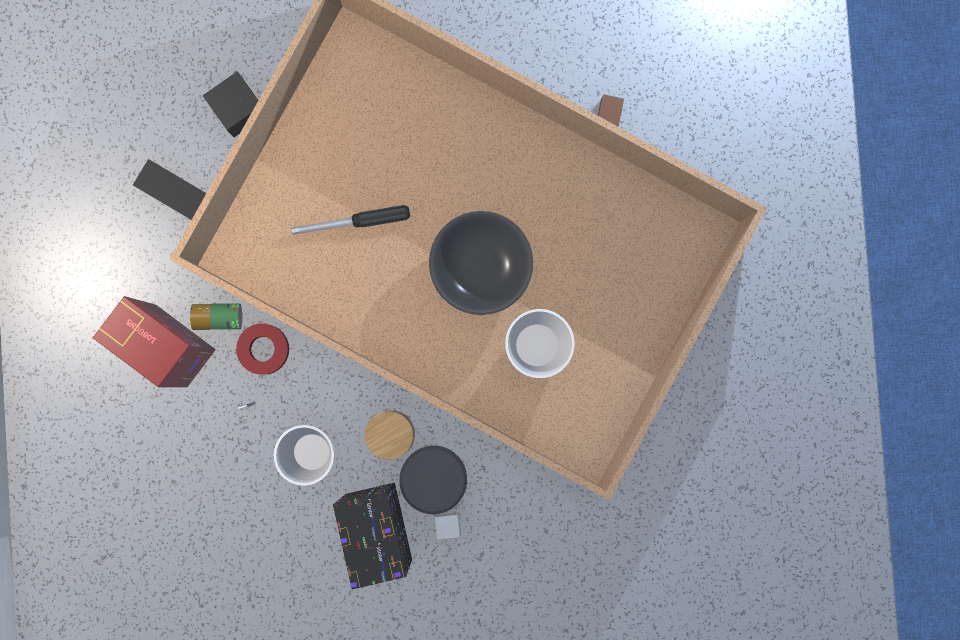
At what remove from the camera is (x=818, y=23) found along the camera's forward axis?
72.62 inches

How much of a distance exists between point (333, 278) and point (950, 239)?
1.371m

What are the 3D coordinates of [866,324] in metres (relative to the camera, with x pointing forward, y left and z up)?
(1.826, -0.496, -0.006)

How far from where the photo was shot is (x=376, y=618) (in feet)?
5.916

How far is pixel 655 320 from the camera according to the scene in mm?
1821

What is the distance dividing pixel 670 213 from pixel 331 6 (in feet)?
1.651

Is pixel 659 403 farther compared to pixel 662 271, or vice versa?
pixel 662 271

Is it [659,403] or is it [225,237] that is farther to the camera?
[225,237]

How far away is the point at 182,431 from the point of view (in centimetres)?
181.3

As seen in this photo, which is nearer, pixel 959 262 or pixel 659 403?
pixel 659 403

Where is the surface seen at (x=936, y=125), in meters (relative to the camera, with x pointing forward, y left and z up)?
(2.681, -0.861, 0.367)

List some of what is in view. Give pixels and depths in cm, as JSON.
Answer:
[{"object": "cup", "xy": [303, 455], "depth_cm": 180.9}, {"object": "box", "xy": [154, 343], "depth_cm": 164.8}]

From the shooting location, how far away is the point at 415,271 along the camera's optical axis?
1.822 m

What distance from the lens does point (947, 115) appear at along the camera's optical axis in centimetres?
268.2

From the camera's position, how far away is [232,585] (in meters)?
1.804

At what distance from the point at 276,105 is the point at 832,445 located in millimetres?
826

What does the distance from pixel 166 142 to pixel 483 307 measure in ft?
1.515

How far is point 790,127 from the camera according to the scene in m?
1.838
